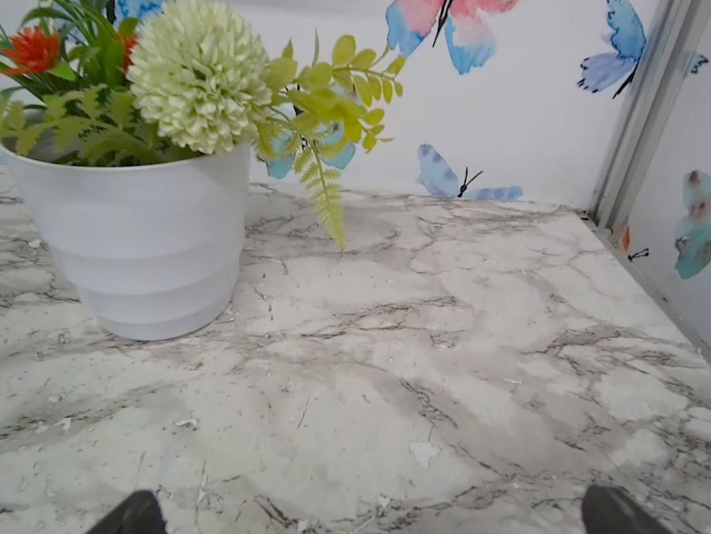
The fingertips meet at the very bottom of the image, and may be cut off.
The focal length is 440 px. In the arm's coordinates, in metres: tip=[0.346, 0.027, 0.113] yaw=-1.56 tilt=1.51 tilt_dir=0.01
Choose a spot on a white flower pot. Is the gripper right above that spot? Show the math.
White flower pot: pixel (141, 244)
Spot straight below the gripper: below the picture
Offset right in the picture ~ -0.116 m
Offset up in the picture ~ 0.143 m
Picture right, in the arm's axes = (cos(yaw), sin(yaw)) = (cos(-1.56), sin(-1.56)) = (0.011, -1.000)
Picture up, in the arm's axes = (-sin(yaw), cos(yaw)) = (1.000, 0.011)
Move = offset right * picture right + offset up * picture up = -0.116 * (0.011, -1.000) + 0.143 * (1.000, 0.011) = (0.142, 0.118) m
New position = tip + move = (0.346, 0.027) + (0.142, 0.118) = (0.488, 0.145) m
Length of the move = sqrt(0.142**2 + 0.118**2) = 0.185 m
Lined up (within 0.02 m)? 0.185 >= 0.02, so no
